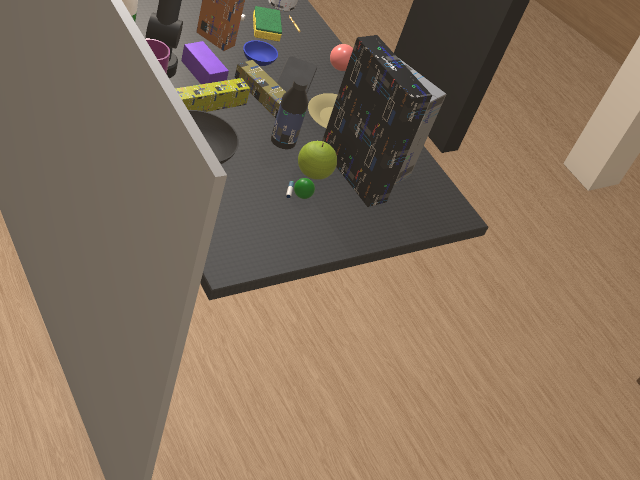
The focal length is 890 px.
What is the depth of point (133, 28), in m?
1.573
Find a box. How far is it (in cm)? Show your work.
Position in the image: (215, 95)
Edge pixels: (211, 83), (215, 109)
Apparent size = √((215 − 211)² + (109 − 83)²) = 26 px
True size ≈ 5.6 cm
Distance = focal length × true size ÷ apparent size = 890 × 5.6 ÷ 26 = 191.7 cm
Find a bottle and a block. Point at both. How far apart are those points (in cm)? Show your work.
Bottle: pixel (290, 115), depth ≈ 186.3 cm
Block: pixel (203, 63), depth ≈ 198.6 cm
Gap across the image ≈ 23.8 cm
Depth gap = 198.6 − 186.3 = 12.3 cm
Total distance = √(gap across the image² + depth gap²) = √(23.8² + 12.3²) = 26.8 cm
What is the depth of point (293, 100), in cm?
184.4
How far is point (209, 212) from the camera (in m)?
1.419
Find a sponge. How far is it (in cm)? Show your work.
Position in the image: (267, 23)
Edge pixels: (253, 21), (281, 26)
Apparent size = √((281 − 253)² + (26 − 21)²) = 28 px
True size ≈ 7.1 cm
Distance = focal length × true size ÷ apparent size = 890 × 7.1 ÷ 28 = 225.7 cm
